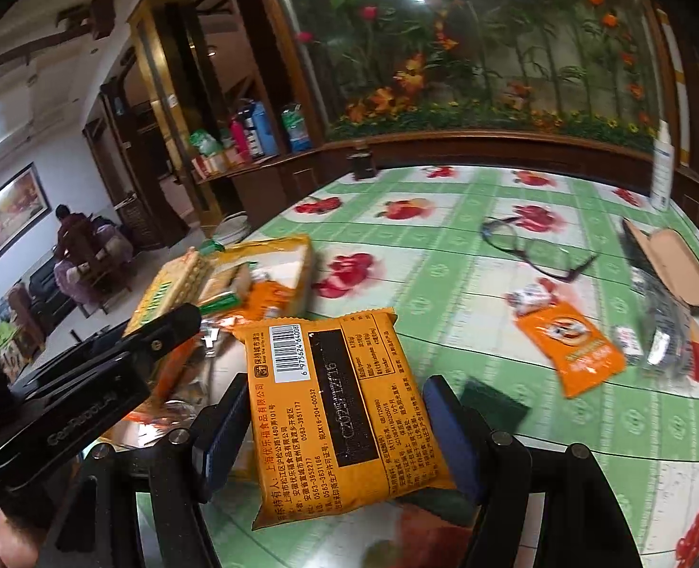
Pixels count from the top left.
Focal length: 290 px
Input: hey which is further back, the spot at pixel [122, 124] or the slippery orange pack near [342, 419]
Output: The spot at pixel [122, 124]
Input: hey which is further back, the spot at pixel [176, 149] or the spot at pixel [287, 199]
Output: The spot at pixel [176, 149]
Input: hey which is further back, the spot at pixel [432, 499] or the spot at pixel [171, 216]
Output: The spot at pixel [171, 216]
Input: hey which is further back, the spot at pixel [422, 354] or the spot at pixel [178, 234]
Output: The spot at pixel [178, 234]
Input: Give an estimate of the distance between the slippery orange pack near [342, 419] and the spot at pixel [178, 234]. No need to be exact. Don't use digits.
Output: Thirteen feet
